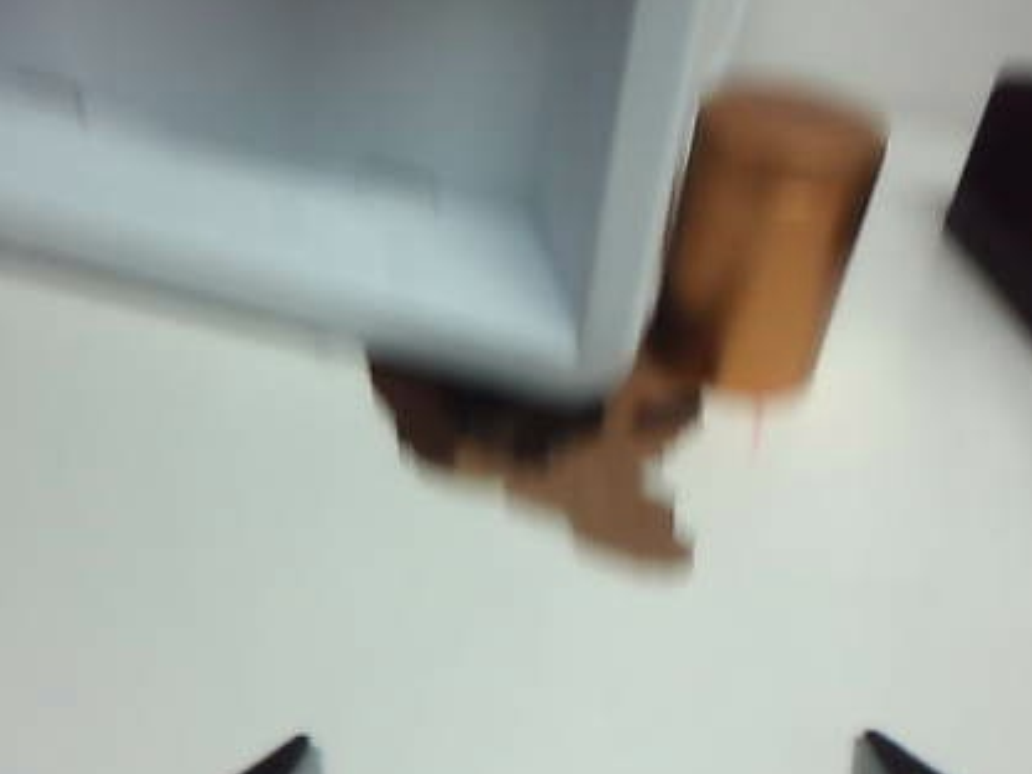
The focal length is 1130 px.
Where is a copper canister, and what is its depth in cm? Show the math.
Pixel: (787, 160)
Edges: (710, 384), (806, 91)
Size in the image = sqrt((806 - 710)^2 + (384 - 91)^2) = 308 px
Real size: about 7.6 cm
Depth = focal length * real size / size in the image = 1130 * 7.6 / 308 = 27.9 cm
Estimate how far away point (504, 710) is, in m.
0.217
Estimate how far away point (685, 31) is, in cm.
22.0
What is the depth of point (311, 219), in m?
0.305
